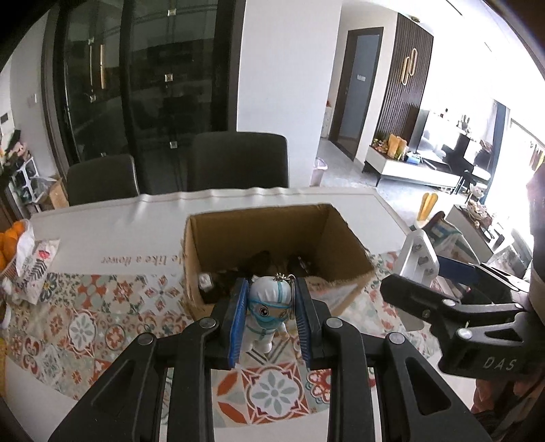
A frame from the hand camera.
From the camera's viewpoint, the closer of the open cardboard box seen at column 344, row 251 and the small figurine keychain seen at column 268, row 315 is the small figurine keychain.
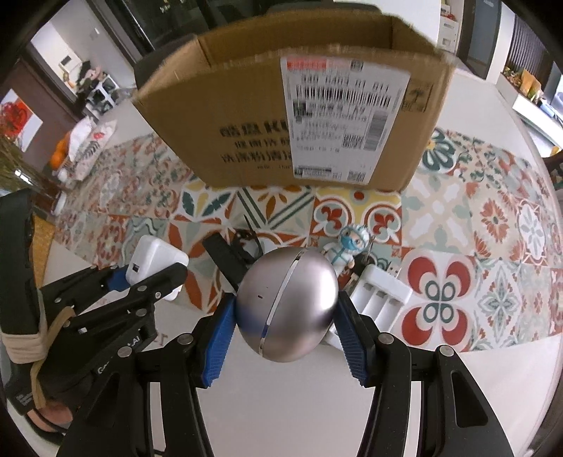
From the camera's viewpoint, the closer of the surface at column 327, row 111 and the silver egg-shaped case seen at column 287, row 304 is the silver egg-shaped case seen at column 287, row 304.
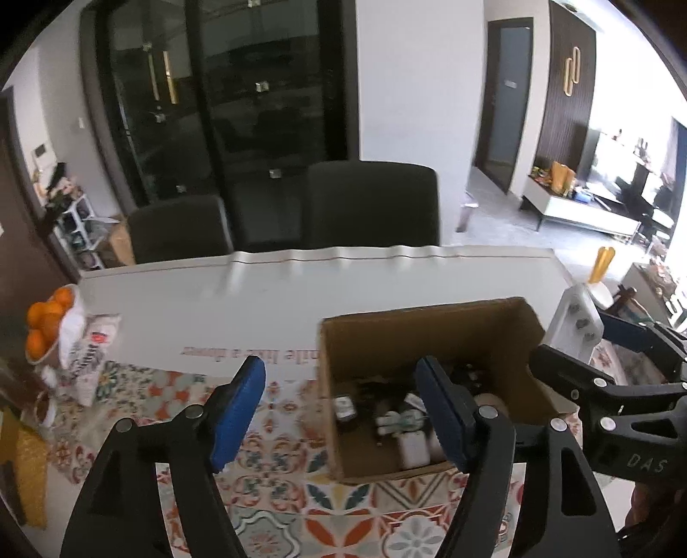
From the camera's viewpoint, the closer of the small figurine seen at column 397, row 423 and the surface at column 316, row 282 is the small figurine seen at column 397, row 423.
